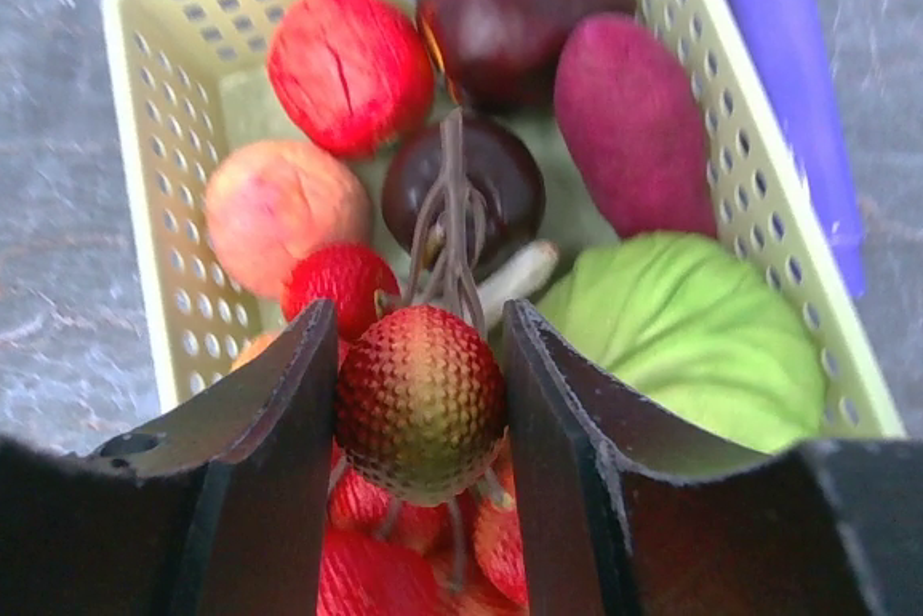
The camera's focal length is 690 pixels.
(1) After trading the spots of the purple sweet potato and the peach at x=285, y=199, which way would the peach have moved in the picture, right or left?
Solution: right
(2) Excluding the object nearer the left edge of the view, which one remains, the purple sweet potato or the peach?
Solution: the purple sweet potato
